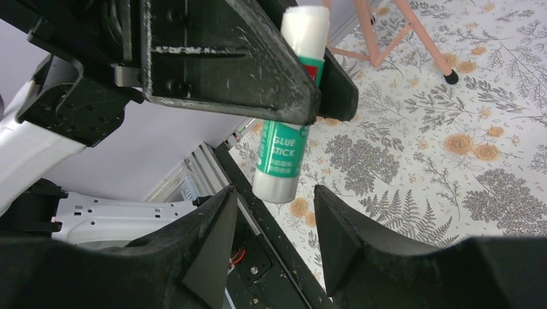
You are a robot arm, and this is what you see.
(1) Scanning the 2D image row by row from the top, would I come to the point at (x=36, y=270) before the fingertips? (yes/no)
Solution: No.
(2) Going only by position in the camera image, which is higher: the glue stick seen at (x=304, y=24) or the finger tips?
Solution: The glue stick seen at (x=304, y=24).
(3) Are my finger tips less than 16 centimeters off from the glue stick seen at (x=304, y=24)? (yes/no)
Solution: Yes.
